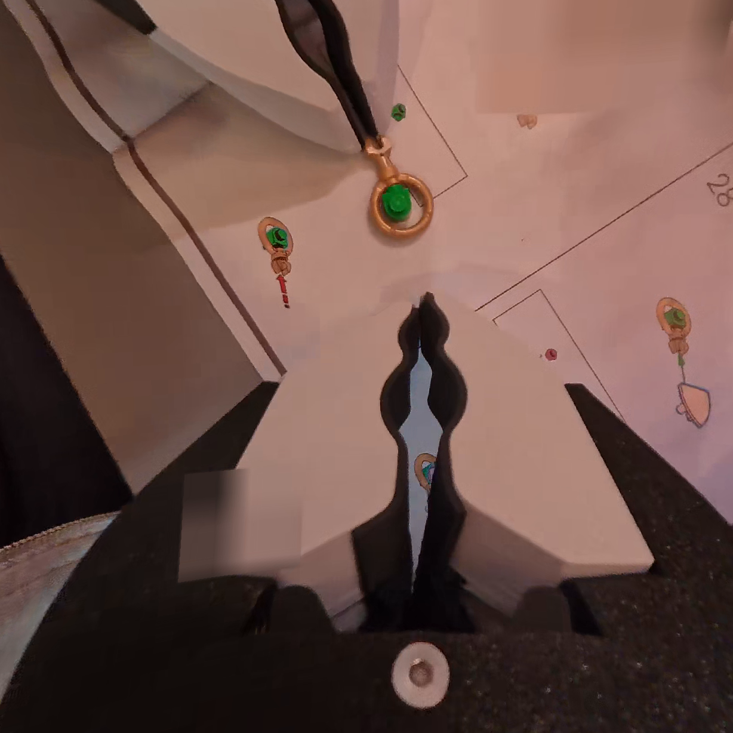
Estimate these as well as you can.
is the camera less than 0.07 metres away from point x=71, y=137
no
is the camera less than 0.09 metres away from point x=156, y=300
no
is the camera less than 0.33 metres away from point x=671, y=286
yes
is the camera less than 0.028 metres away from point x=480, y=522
no
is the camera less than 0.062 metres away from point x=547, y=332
no
